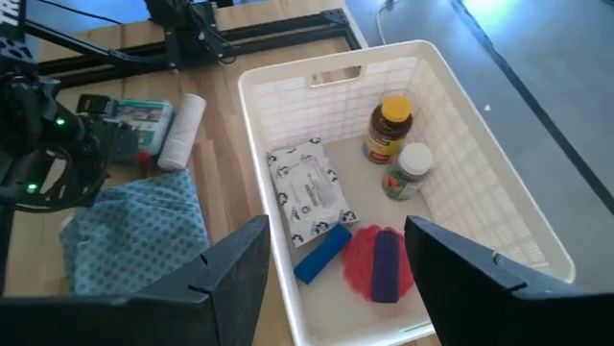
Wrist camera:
### Determine whether the gripper fingers lie to the left or right of the printed packet at x=307, y=187 in image coordinates.
right

### Which side is the white bottle at x=408, y=167 on compared to the printed packet at x=307, y=187 in the image, right or left?
right

### To get the blue tube at x=321, y=254 to the printed packet at x=307, y=187, which way does it have to go in the frame: down or up?
up

### Up or down: where is the printed packet at x=307, y=187 in the image relative to the red disc at x=360, y=260?
up

### Lateral avoidance of the red disc at x=360, y=260: which direction should the gripper move?
left

### With respect to the picture, does the red disc at x=360, y=260 head down or up to reach the white bottle at x=408, y=167?
up

